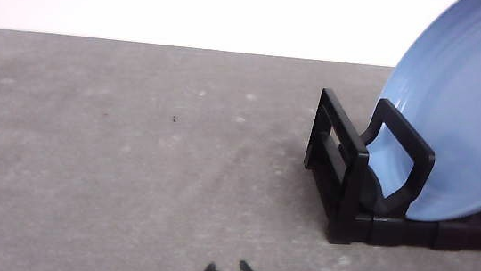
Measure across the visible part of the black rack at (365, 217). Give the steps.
Actual size ≈ 9.6 cm
Edge pixels: (400, 244), (407, 121)
Apparent size = sqrt((407 - 400)^2 + (244 - 121)^2) = 123 px
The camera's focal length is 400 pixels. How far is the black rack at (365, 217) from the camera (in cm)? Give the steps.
Depth = focal length * actual size / apparent size = 400 * 9.6 / 123 = 31.2 cm
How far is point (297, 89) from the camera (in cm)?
58.4
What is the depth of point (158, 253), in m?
0.28
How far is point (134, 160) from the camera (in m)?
0.38
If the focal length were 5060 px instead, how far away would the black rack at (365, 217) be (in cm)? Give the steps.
Depth = focal length * actual size / apparent size = 5060 * 9.6 / 123 = 394.9 cm
